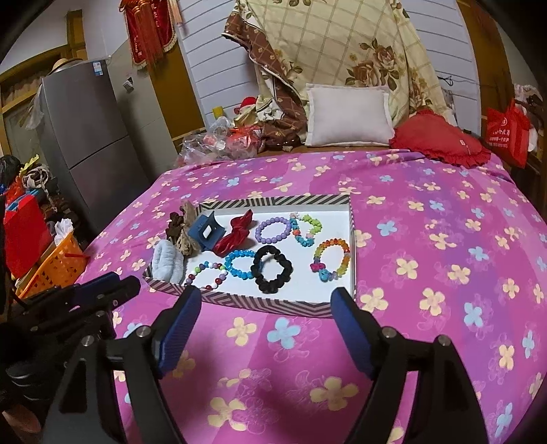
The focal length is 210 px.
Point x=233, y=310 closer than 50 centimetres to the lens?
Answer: Yes
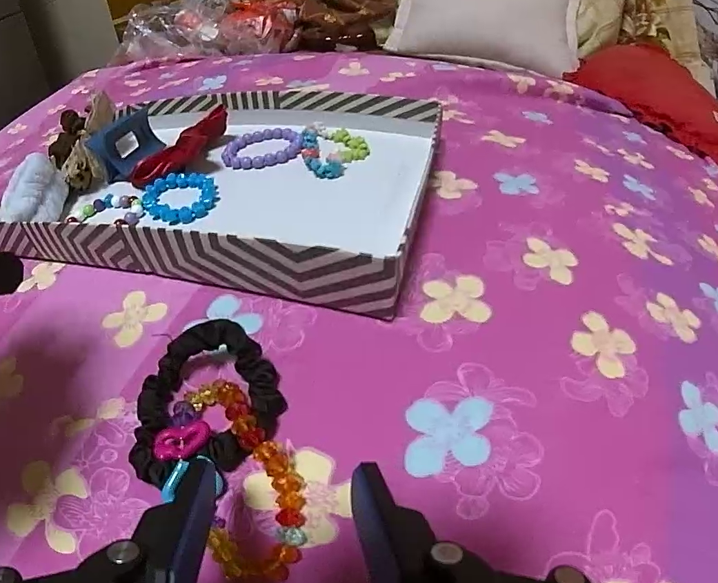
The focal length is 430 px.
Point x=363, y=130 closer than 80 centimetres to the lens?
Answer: Yes
